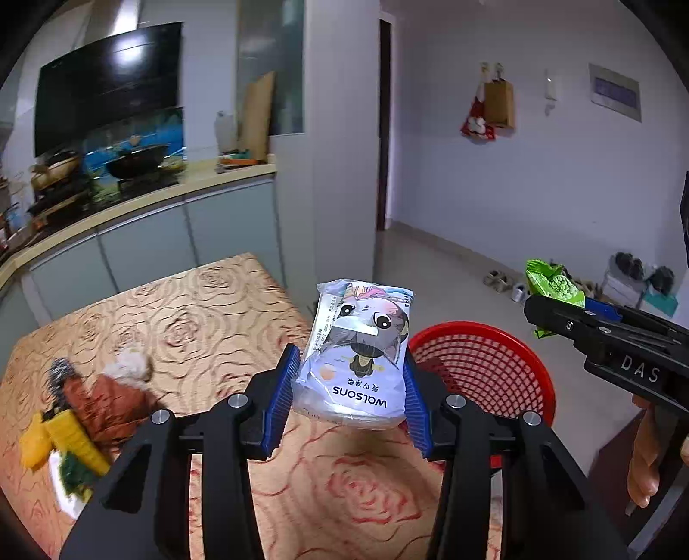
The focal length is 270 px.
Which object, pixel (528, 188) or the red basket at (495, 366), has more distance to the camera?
pixel (528, 188)
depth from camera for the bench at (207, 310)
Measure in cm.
34.7
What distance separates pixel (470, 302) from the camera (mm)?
1487
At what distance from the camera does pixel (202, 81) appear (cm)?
95.3
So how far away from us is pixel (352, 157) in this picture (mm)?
880
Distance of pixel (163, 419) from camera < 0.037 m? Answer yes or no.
no
